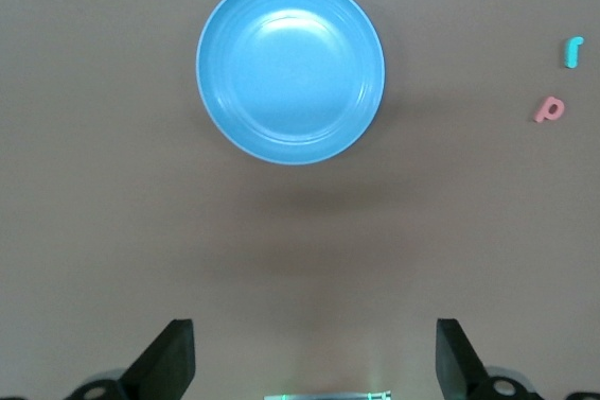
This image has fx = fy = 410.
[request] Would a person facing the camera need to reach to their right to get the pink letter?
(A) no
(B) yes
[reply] A
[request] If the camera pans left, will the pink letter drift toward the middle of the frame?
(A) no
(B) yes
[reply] A
